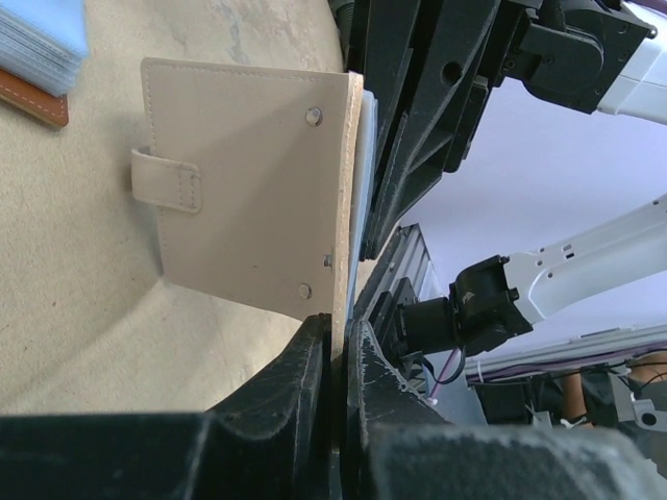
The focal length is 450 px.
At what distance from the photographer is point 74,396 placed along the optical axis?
0.179m

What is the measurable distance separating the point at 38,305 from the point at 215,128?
3.74 inches

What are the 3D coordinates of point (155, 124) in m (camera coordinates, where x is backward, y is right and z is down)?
(-0.198, -0.076, -0.054)

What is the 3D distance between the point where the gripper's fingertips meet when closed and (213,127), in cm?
9.7

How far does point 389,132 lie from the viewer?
18.9 cm

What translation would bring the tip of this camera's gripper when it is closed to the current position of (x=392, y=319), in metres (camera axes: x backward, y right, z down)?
(-0.369, 0.066, 0.055)

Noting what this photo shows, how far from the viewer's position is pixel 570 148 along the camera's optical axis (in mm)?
674

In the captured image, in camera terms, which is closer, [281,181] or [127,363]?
[281,181]

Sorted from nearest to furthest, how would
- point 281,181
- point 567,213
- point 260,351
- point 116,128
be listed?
point 281,181
point 116,128
point 260,351
point 567,213

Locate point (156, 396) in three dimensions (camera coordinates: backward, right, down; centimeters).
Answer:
(-21.3, -8.2, 6.8)

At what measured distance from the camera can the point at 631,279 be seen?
1.341ft

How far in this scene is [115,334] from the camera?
0.664 feet

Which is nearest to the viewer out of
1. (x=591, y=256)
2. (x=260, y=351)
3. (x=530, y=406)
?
(x=260, y=351)

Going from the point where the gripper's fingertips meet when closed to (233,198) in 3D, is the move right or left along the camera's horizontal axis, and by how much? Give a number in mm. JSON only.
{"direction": "left", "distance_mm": 44}

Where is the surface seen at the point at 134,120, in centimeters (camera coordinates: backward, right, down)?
(-24.7, -10.6, -6.9)

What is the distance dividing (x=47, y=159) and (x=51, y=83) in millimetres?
31

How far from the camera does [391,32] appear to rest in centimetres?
18.1

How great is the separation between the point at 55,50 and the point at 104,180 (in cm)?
5.7

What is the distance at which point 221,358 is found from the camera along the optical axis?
259 mm

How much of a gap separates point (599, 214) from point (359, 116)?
715 millimetres

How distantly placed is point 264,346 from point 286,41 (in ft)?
1.082

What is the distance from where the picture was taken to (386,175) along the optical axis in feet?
0.603

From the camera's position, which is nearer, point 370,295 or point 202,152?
point 202,152

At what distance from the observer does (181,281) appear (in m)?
0.226

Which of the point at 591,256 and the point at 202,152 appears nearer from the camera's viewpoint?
the point at 202,152

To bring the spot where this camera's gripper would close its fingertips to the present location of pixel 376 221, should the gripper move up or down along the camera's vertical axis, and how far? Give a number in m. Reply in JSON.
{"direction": "up", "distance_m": 0.037}

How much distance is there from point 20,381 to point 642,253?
45.5 cm
